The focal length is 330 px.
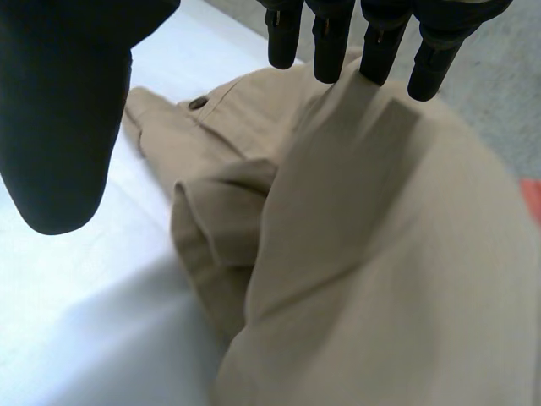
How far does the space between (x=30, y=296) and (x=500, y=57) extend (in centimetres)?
63.9

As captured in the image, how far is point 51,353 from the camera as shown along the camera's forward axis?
14.2 cm

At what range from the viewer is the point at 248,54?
1.892 ft

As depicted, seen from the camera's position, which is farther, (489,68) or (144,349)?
(489,68)

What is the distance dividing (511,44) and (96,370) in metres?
0.636

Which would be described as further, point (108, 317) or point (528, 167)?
point (528, 167)

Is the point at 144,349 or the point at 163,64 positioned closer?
the point at 144,349

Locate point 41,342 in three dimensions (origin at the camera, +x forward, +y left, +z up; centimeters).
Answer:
(14.3, 9.8, -6.2)

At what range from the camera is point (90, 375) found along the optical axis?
14.1 centimetres

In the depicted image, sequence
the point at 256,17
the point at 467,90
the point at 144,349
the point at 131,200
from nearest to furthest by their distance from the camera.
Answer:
the point at 144,349, the point at 131,200, the point at 467,90, the point at 256,17

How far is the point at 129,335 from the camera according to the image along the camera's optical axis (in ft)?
0.515

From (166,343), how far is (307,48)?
651mm

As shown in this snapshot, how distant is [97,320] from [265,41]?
0.665 m

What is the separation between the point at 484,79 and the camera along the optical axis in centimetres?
52.4

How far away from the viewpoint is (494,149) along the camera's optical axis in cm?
54.7

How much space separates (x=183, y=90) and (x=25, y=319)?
0.299 metres

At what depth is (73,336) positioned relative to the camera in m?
0.149

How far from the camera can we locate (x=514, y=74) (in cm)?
50.1

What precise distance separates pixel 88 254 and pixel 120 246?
0.016 m

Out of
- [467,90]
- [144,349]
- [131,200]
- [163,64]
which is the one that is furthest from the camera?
[467,90]

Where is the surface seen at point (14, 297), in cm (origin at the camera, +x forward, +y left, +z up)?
(15.2, 11.6, -4.5)

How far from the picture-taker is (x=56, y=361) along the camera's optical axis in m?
0.141

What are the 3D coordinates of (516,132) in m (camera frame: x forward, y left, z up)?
(0.525, -0.396, 0.108)
